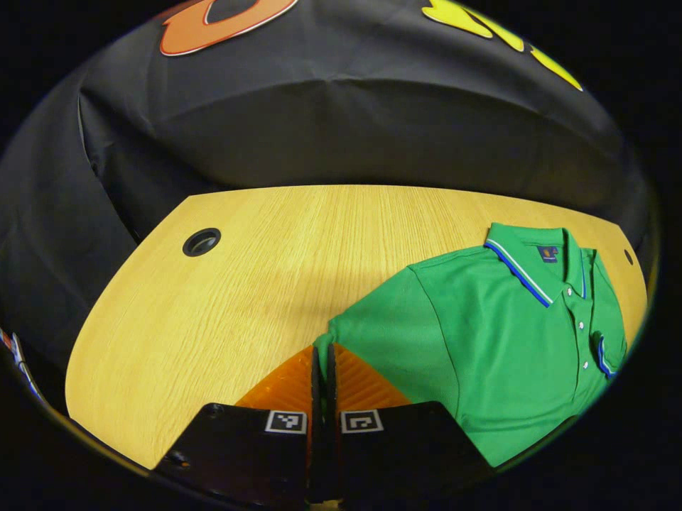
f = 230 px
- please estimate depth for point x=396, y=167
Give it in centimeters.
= 30.9
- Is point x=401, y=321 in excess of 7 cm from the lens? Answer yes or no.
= Yes.
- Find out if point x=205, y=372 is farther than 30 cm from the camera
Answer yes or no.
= No.
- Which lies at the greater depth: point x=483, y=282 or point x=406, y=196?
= point x=406, y=196
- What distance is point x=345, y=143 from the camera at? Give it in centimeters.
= 28.7
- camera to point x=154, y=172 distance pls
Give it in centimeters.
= 32.7
